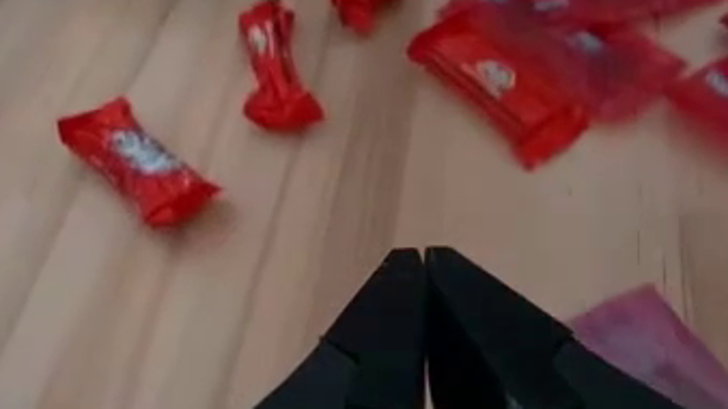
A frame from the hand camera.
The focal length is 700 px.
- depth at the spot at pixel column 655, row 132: 30.1 centimetres
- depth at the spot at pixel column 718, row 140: 29.5 centimetres
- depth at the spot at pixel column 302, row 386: 6.5 centimetres
